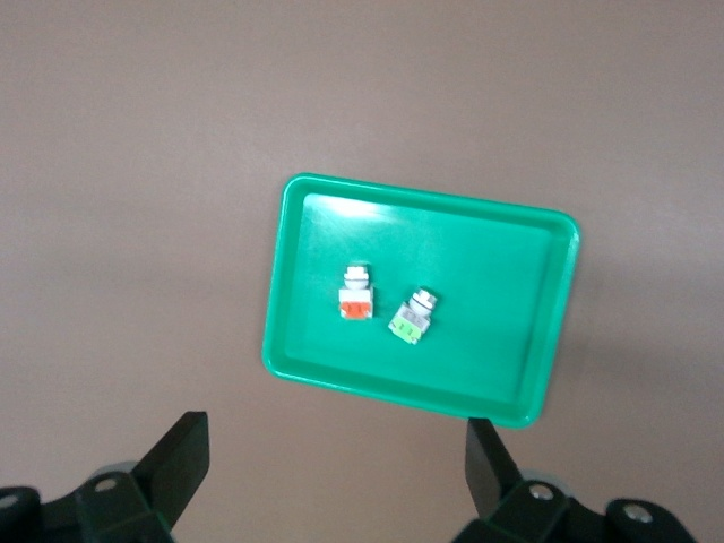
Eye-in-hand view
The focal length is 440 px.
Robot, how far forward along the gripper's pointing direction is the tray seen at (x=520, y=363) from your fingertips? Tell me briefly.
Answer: Looks like 0.351 m.
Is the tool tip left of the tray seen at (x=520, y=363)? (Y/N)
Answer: Y.
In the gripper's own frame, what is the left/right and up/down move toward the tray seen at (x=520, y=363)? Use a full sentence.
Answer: The gripper should go 0.194 m to the right and 0.073 m down.
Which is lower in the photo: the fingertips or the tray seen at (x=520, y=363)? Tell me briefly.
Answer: The fingertips are lower in the photo.
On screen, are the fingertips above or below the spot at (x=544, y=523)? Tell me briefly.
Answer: The fingertips appear above the spot at (x=544, y=523) in the image.
